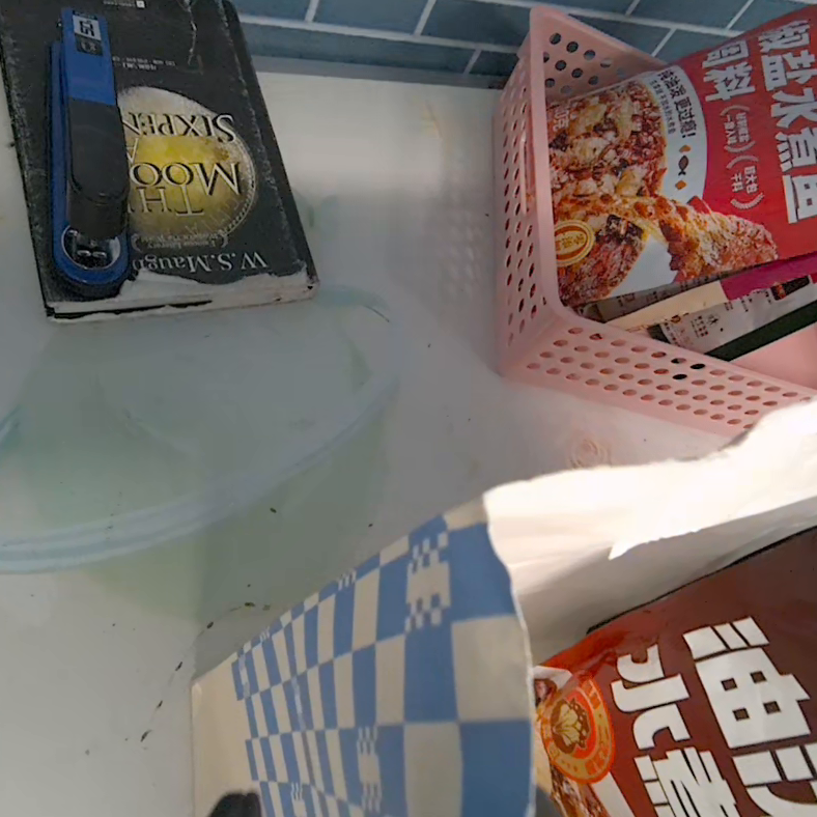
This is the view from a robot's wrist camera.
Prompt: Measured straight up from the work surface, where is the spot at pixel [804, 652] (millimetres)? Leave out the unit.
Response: 215

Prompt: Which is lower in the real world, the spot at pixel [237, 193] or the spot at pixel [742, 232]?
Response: spot at pixel [237, 193]

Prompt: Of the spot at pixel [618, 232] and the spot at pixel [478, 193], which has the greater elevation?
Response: spot at pixel [618, 232]

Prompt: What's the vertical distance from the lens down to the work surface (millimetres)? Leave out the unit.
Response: 356

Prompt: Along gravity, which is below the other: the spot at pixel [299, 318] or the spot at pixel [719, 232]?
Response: spot at pixel [299, 318]

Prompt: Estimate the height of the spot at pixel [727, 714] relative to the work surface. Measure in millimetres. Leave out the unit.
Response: 188

